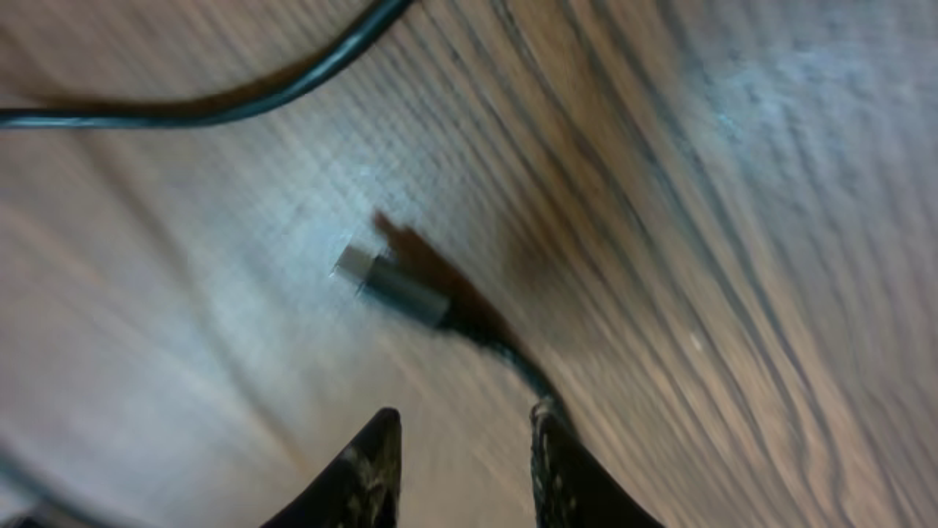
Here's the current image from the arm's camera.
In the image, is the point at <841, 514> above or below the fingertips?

Below

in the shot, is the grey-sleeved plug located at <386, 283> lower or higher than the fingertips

Higher

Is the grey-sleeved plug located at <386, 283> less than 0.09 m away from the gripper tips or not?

Yes

